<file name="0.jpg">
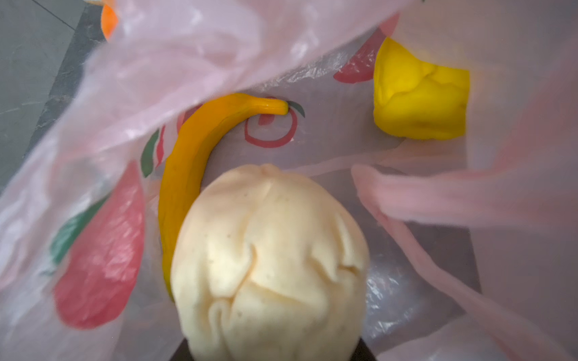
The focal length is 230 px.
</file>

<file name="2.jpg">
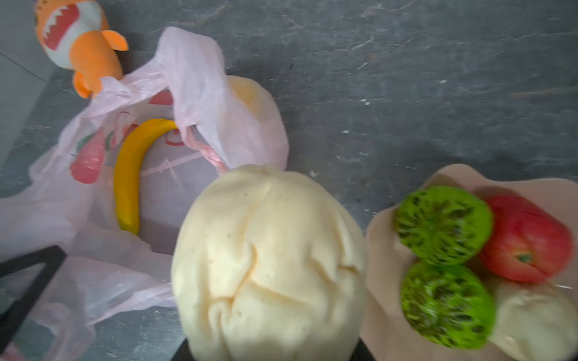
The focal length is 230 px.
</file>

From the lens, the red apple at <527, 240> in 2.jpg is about 0.199m away.
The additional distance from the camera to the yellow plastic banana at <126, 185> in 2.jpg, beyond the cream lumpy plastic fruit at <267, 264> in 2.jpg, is 0.278m.
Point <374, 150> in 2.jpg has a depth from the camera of 0.328m.
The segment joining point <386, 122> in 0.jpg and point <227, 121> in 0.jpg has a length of 0.131m.
